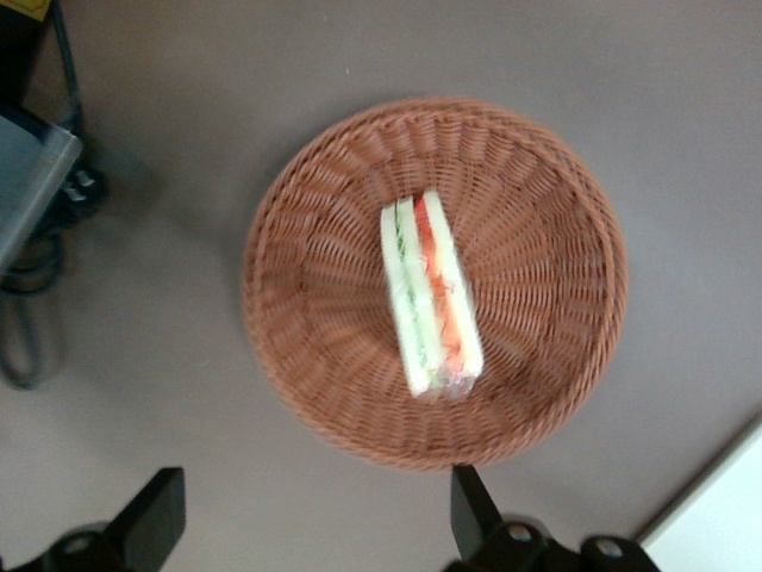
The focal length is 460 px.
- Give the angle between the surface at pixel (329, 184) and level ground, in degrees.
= 47
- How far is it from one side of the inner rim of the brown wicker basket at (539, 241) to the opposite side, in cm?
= 27
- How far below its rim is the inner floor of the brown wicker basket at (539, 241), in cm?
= 4
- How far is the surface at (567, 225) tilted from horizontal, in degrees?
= 45
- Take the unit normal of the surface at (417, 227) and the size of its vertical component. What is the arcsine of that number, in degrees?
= 46
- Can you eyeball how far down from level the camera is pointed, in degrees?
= 78
